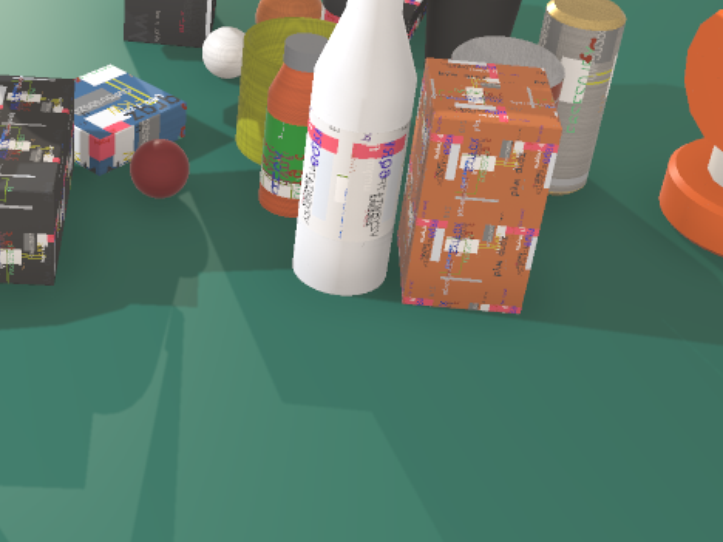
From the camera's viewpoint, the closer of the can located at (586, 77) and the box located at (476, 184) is the box.
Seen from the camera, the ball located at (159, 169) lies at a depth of 90 centimeters.
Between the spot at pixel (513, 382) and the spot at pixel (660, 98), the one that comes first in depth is the spot at pixel (513, 382).
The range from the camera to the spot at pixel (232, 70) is 106 centimeters.
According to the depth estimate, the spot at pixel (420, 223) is 83 centimeters from the camera.
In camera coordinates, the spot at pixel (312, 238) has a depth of 84 centimeters.
